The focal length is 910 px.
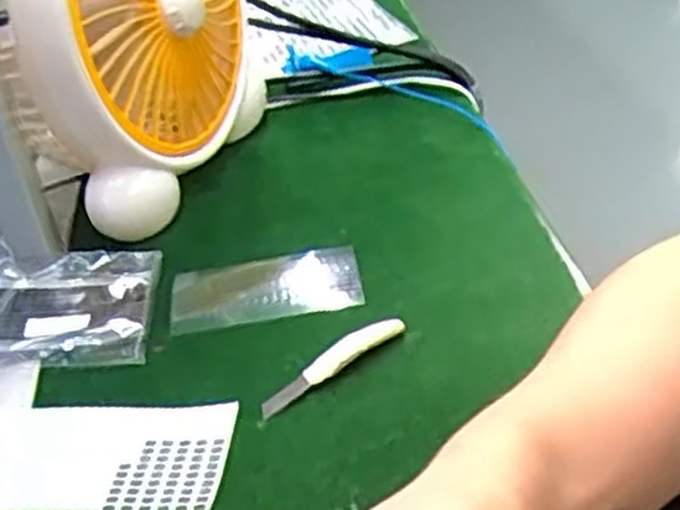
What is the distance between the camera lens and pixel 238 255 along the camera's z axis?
21.92 inches

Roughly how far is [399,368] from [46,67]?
256 millimetres

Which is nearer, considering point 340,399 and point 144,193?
point 340,399

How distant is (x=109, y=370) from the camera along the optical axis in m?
0.47

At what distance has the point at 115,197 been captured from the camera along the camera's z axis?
0.56 meters

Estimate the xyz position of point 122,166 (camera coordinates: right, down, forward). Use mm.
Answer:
(-133, -54, 552)

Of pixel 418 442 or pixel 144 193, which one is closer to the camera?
pixel 418 442

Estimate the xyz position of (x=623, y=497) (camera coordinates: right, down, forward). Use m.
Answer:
(0.083, 0.071, 0.269)

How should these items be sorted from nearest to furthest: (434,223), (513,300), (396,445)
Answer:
(396,445) → (513,300) → (434,223)

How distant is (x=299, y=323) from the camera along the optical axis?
19.33 inches

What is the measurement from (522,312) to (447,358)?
5.2 cm

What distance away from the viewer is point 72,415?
18.00 inches

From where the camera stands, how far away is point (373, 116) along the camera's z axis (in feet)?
2.28

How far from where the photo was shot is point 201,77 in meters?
0.60

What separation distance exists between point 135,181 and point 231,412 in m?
0.19

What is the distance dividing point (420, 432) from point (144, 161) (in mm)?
251

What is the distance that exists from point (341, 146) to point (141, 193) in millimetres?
164

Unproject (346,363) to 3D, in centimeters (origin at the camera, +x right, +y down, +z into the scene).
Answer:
(0.3, 5.4, 45.2)

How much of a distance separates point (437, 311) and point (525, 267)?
0.199 feet

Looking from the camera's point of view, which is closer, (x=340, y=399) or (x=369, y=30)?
(x=340, y=399)

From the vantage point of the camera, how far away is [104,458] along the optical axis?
0.46 meters

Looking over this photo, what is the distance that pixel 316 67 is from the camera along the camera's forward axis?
29.14 inches

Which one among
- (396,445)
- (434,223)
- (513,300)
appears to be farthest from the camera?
(434,223)
